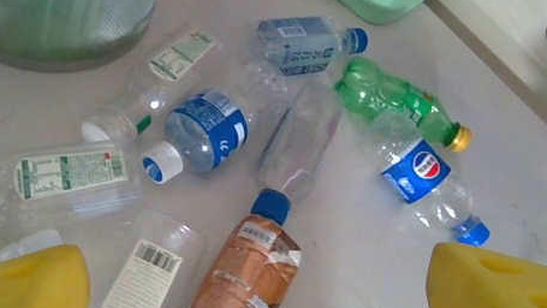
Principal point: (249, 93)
Q: Report the 3D vector pointing from the gripper's fingertips to the white label. Axes: x right, y down, z forward. Units: cm.
A: (-7.4, 9.6, 20.6)
